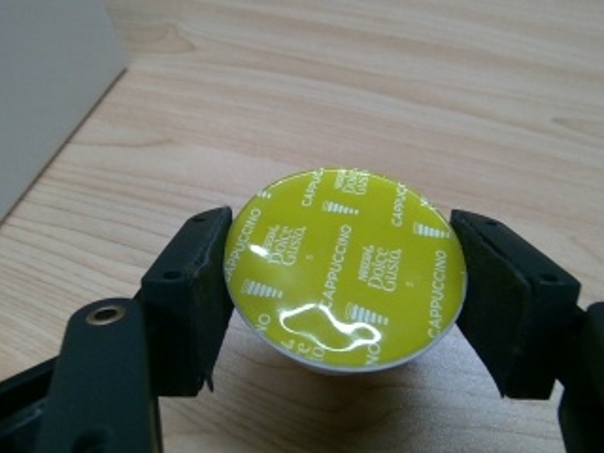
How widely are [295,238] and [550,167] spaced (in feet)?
0.44

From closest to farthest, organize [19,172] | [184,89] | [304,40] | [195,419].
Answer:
[195,419] → [19,172] → [184,89] → [304,40]

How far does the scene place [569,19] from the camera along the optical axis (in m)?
0.22

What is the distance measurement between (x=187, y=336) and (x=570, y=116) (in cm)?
19.0

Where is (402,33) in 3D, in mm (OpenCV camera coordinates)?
(53, -102, 214)

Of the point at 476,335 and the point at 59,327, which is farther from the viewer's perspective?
the point at 59,327

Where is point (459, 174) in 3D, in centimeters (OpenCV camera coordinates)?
(6.3, -2.1, 16.2)

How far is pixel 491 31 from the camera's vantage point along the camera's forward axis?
0.703ft

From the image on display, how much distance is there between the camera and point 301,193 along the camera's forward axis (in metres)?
0.09

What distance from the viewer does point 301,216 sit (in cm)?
8.4

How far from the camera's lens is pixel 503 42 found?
209 mm

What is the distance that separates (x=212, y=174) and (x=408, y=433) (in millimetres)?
113

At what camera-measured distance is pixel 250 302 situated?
0.246 ft

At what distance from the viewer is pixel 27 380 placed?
64 millimetres

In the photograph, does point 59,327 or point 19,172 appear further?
point 19,172

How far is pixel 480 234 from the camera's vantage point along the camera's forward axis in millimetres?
85

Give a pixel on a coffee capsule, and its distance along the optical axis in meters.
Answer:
(344,265), 0.077 meters

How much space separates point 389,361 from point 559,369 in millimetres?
32
